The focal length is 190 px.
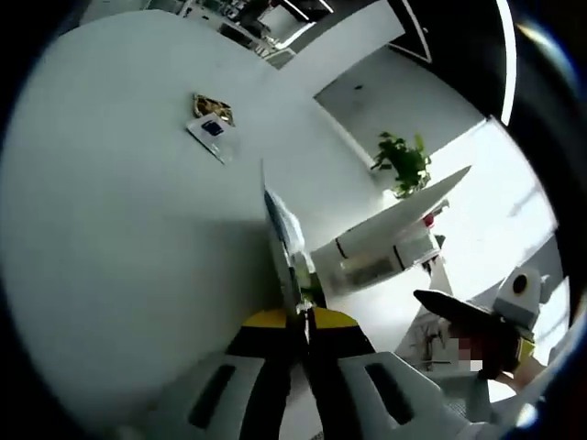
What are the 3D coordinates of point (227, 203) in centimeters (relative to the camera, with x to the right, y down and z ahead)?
(-6.0, -1.4, 15.9)

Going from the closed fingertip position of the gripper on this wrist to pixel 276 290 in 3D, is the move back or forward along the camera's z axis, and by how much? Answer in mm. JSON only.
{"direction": "forward", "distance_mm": 26}

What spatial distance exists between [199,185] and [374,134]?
2.932m

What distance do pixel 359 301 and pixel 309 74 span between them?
2.950 m

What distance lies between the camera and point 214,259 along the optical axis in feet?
0.407

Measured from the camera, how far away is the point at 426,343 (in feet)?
4.490

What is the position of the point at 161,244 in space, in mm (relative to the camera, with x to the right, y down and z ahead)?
(-86, 16, 100)

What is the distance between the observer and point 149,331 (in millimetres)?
68

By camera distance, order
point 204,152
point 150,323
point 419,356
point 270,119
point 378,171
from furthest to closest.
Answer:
1. point 419,356
2. point 378,171
3. point 270,119
4. point 204,152
5. point 150,323

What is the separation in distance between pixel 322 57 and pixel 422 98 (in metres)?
1.589

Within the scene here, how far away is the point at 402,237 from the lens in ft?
0.541

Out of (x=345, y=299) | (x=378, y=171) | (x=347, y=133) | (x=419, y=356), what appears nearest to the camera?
(x=345, y=299)

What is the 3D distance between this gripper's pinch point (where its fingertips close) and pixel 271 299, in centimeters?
2.8

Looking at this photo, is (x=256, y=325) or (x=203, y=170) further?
(x=203, y=170)

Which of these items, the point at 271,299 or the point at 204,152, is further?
the point at 204,152

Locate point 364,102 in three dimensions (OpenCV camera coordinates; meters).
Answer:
(1.096, -1.921, 2.619)

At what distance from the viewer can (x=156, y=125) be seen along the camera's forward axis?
0.132m

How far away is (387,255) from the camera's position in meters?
0.171

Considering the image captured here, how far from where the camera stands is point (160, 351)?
66 millimetres

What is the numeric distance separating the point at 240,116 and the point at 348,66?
2.979 meters

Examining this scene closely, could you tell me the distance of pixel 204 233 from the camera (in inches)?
5.04

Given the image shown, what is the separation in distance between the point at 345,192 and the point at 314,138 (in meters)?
0.167

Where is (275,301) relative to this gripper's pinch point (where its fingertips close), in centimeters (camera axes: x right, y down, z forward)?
(-1.5, 1.4, 1.9)

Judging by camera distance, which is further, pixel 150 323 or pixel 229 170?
pixel 229 170

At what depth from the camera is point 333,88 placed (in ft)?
9.645

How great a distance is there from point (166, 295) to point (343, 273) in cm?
16.8

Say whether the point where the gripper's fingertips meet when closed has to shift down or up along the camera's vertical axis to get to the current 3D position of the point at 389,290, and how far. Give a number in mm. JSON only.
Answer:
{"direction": "down", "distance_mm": 89}
